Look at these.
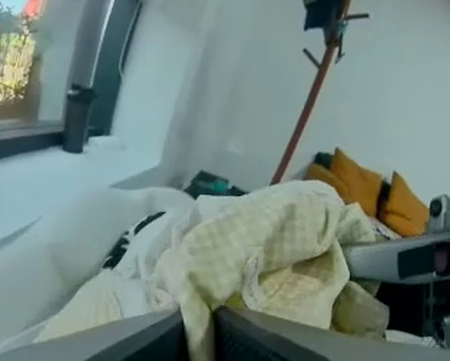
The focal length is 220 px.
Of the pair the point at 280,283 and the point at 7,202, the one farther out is the point at 7,202.
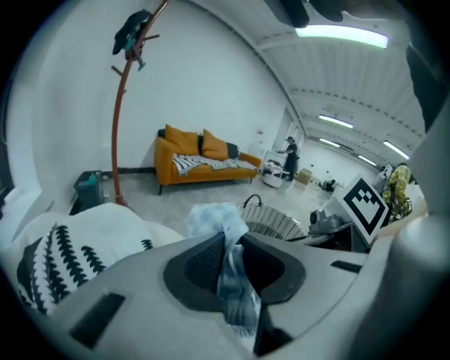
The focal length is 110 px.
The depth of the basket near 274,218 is 0.62 m.
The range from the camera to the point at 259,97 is 1.96 m.
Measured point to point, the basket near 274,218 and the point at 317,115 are 4.90 m apart.
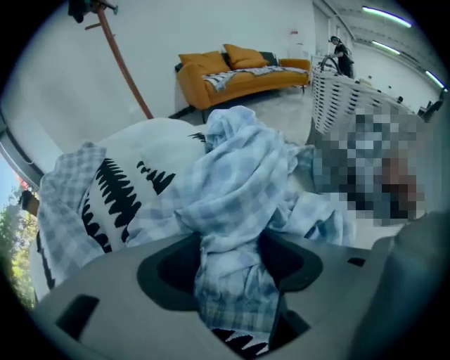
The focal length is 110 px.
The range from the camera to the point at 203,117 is 0.88 m.
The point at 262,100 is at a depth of 1.07 m.
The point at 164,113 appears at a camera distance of 1.10 m.
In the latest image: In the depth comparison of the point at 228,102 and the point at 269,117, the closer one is the point at 269,117.
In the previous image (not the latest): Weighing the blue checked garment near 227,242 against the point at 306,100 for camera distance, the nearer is the blue checked garment near 227,242.
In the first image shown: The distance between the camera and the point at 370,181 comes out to 1.48 m.
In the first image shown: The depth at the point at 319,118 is 1.62 m.
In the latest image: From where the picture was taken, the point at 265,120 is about 0.78 m away.
